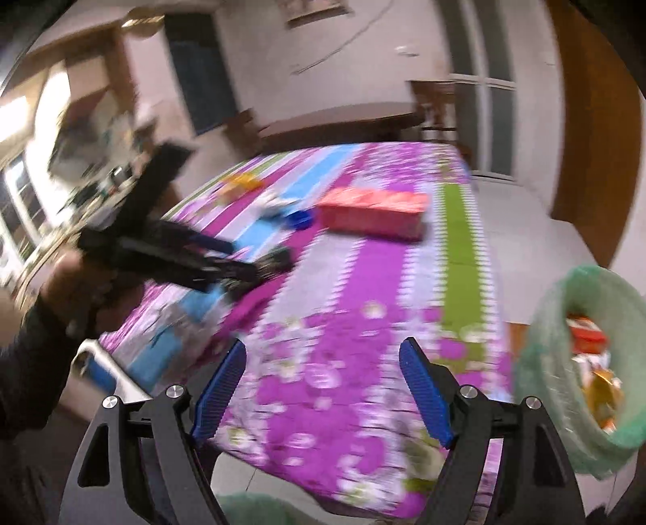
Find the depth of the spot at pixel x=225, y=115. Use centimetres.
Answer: 183.1 cm
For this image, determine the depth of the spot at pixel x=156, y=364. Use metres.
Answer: 0.213 m
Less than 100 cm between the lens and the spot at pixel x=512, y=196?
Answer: no
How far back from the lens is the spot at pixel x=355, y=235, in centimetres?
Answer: 30.6 cm
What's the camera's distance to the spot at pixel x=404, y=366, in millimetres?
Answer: 109 mm
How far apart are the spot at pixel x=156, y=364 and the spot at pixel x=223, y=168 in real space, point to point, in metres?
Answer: 1.992 m
